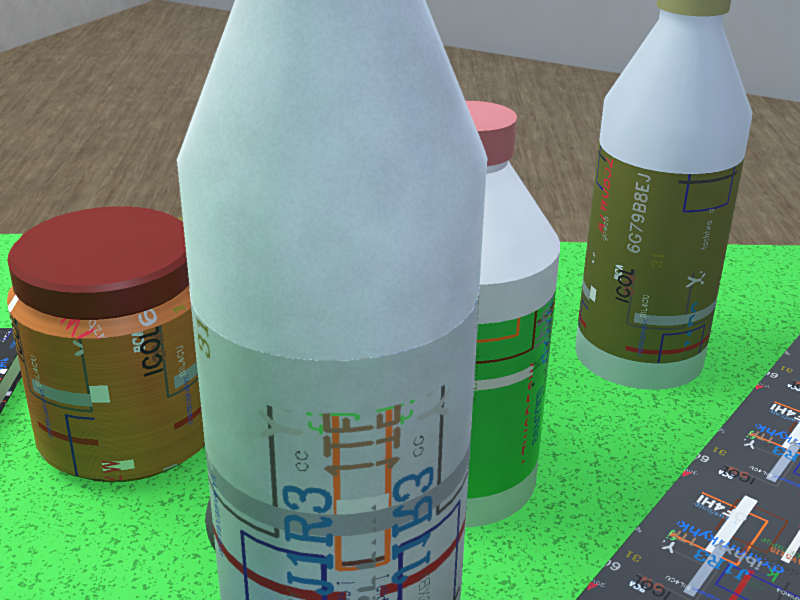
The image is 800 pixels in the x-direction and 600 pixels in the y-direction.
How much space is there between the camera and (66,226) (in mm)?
426

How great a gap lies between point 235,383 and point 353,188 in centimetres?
6.2

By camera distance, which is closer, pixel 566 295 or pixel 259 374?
pixel 259 374

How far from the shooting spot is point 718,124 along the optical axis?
43.3 centimetres

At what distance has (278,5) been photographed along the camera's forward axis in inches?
8.72

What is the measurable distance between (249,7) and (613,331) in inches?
11.97

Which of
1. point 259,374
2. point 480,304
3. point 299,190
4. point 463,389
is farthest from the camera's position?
point 480,304

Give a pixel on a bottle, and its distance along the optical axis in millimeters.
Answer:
(663, 202), 448 millimeters

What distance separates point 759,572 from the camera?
0.314 metres

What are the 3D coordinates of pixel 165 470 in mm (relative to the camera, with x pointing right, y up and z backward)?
(-97, -71, -433)

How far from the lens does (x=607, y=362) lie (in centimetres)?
49.8

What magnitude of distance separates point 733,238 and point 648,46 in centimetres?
208.7

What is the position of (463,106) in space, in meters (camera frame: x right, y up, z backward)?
(0.015, 0.046, -0.246)

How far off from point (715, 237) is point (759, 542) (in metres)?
0.174

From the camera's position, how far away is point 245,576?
290 mm

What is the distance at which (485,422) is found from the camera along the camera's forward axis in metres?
0.387

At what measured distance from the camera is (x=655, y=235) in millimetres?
457

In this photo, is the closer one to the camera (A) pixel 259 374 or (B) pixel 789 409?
(A) pixel 259 374
